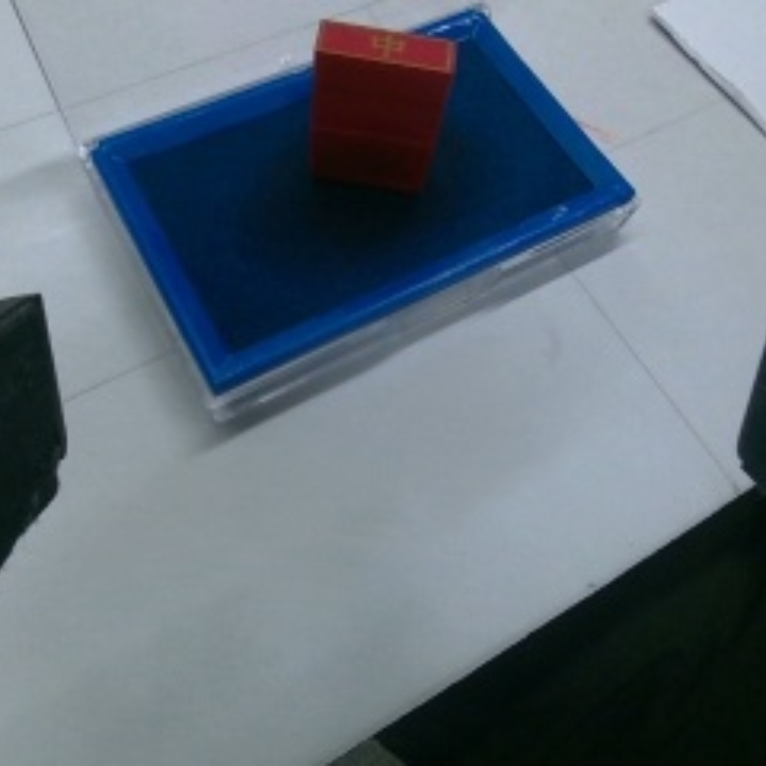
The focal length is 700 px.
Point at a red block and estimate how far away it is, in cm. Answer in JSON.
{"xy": [381, 100], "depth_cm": 16.5}
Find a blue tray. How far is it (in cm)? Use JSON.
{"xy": [205, 311], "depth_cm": 17.5}
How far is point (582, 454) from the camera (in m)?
0.18
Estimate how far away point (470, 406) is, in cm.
18.6
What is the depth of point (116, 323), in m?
0.19
